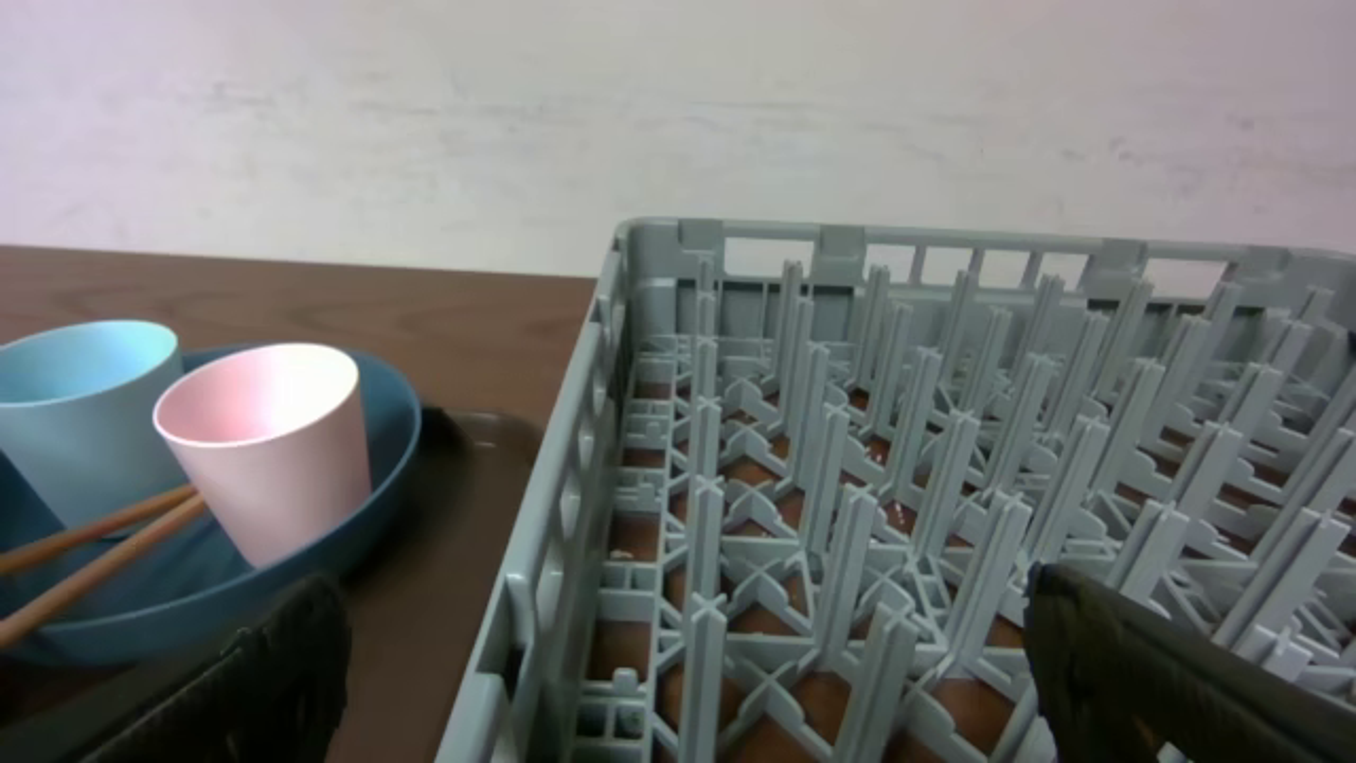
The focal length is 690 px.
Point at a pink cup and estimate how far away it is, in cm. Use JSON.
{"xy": [261, 414], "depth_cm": 31.0}
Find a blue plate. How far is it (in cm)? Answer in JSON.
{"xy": [138, 632], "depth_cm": 23.7}
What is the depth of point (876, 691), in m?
0.23
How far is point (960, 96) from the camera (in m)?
0.51
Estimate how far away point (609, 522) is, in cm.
33.6
